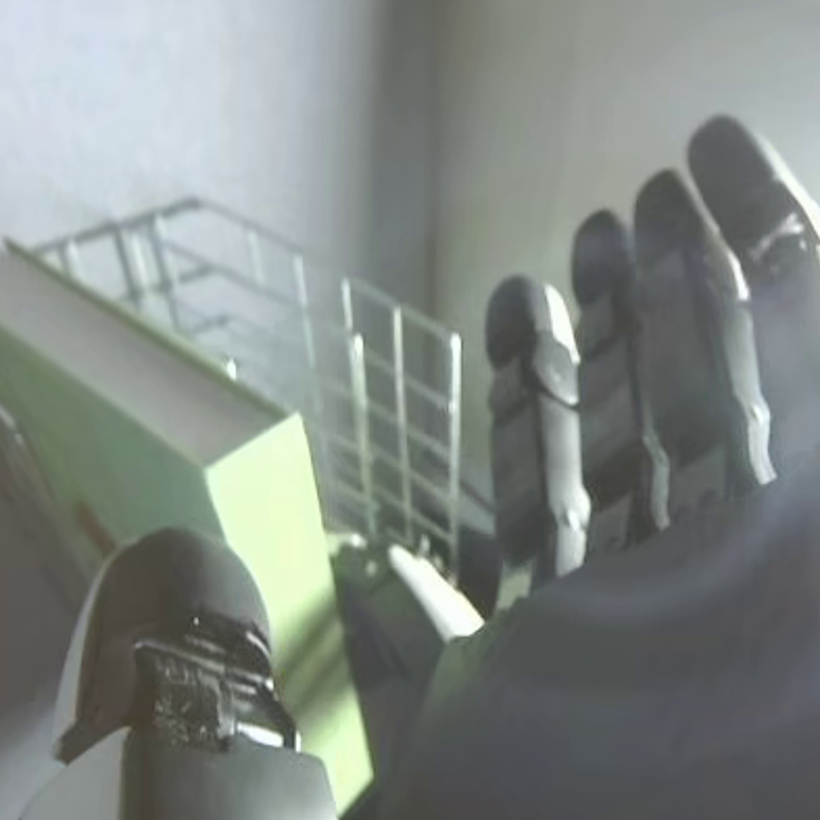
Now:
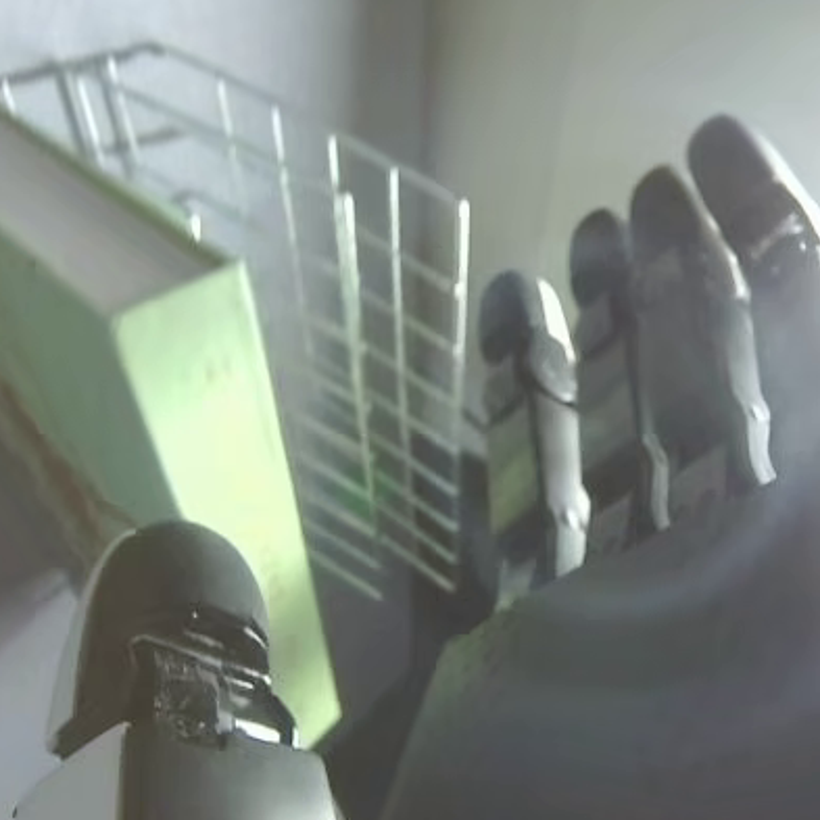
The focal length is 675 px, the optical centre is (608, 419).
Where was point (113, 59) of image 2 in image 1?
[161, 216]
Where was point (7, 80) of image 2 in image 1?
[73, 240]
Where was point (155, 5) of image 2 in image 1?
[195, 168]
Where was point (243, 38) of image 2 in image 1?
[269, 187]
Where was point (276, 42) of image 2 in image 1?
[297, 187]
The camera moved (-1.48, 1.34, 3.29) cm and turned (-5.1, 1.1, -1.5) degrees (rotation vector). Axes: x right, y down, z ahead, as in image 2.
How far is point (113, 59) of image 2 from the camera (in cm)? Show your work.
Same point in image 1: (161, 216)
Lens distortion: small
Corrected for the turn = (161, 216) rotated by (5.1, -1.1, 1.5) degrees = (134, 133)
Disparity in y = 133 - 59 = 74 px
Pixels from centre = 133 - 419 = -286 px
Depth = (focal length · move down - pixels from centre · move ahead) / disparity = (675 · 1.34 - (-286) · 3.29) / 74 = (904.5 - (-940.94)) / 74 = 1845.44 / 74 = 24.9 cm
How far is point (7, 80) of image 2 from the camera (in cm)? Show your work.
Same point in image 1: (73, 240)
Lens distortion: too large to triangulate
Depth by eye ≈ 21.5 cm
